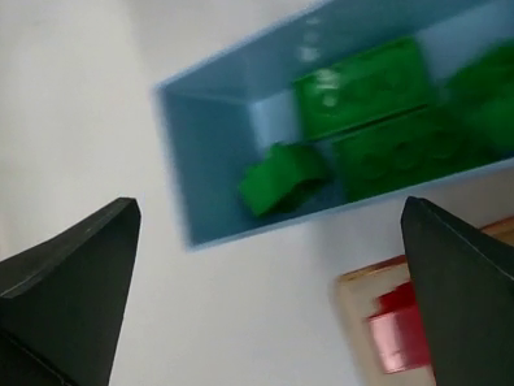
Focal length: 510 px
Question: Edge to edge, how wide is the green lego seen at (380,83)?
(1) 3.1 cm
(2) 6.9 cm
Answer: 1

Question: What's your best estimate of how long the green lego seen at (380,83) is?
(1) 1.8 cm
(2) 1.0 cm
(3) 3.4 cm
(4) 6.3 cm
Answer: 4

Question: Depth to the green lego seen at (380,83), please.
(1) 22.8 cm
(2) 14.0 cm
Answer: 1

